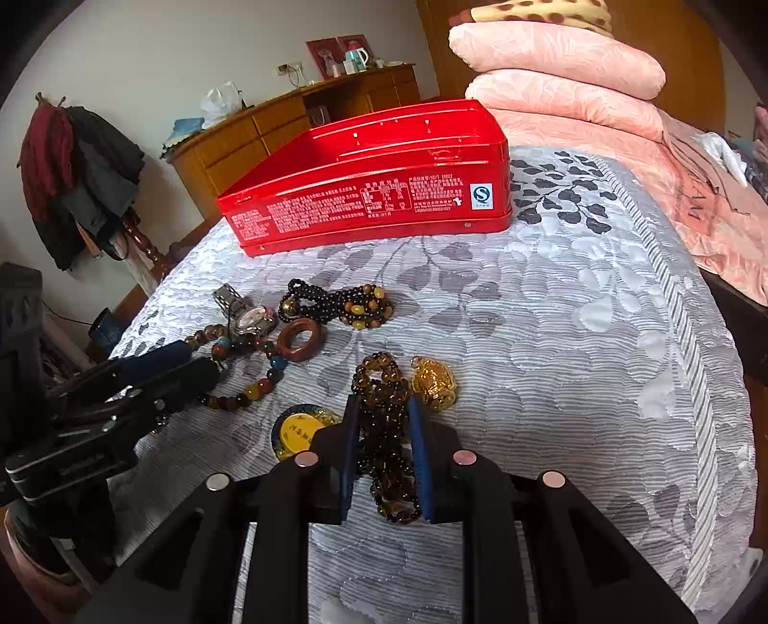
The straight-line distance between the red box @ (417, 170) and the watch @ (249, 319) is 5.9in.
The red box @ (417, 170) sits 6.8in from the camera.
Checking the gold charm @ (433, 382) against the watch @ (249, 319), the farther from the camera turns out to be the watch.
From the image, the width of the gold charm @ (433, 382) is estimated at 0.8in.
